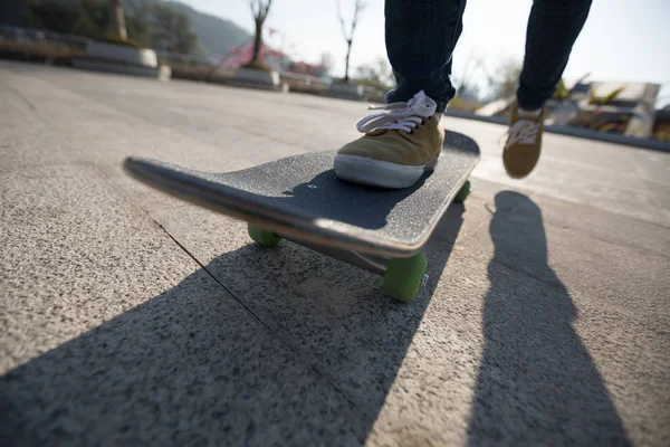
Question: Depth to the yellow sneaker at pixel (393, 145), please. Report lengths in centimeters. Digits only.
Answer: 52

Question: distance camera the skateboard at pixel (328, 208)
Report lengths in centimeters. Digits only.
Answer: 41

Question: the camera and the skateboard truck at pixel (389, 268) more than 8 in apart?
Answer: yes

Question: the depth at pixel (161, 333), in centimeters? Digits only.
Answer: 33

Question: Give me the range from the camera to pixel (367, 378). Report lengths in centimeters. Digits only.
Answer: 32

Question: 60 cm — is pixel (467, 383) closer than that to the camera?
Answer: yes

